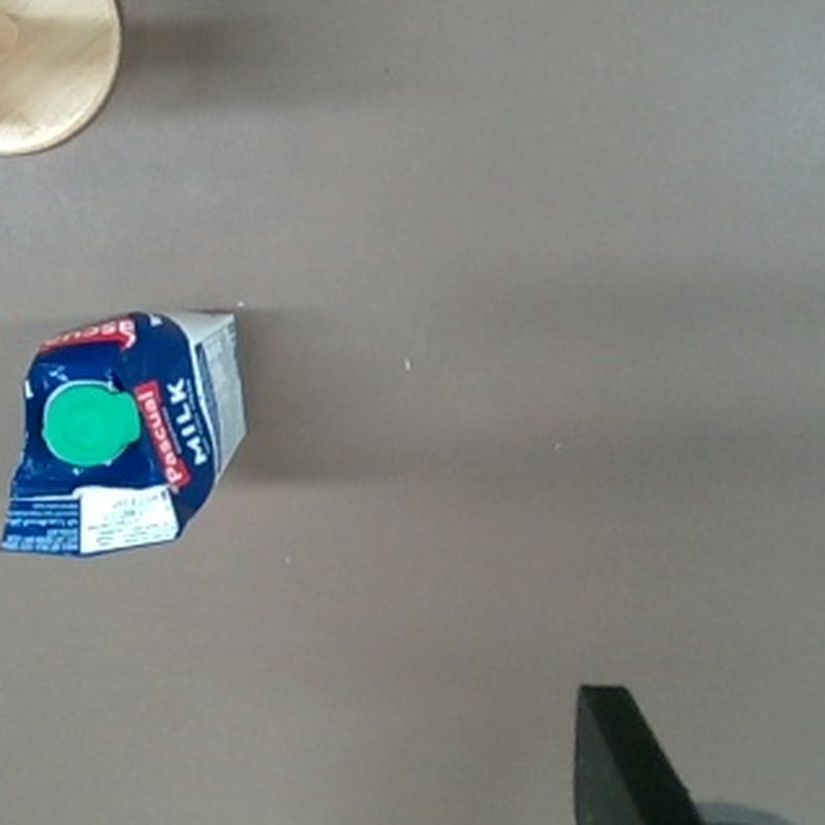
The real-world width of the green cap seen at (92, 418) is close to 3.6 centimeters.
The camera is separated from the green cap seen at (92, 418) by 37.9 centimeters.
